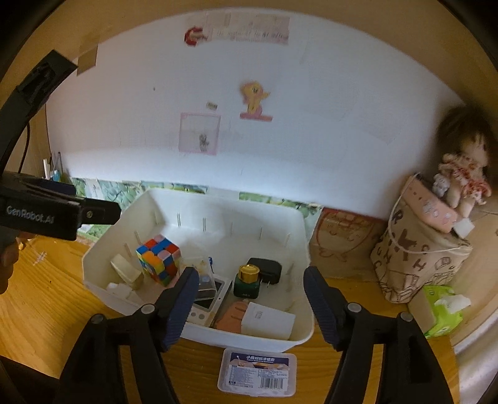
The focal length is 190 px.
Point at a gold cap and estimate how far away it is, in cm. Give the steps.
Pixel: (248, 280)
Opposite edges: (239, 272), (258, 275)
Span in pixels = √((258 − 239)² + (275 − 272)²) = 19 px
True span ≈ 2.8 cm
Depth = focal length × true span ÷ span in pixels = 190 × 2.8 ÷ 19 = 28.0 cm
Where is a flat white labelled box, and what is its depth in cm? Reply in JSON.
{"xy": [257, 371], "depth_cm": 16.7}
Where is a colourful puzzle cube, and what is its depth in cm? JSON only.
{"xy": [159, 259], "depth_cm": 25.6}
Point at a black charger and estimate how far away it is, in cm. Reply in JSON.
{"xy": [266, 269], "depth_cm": 30.3}
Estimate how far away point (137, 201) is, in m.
0.319
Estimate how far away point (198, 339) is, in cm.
19.6
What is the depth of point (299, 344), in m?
0.226
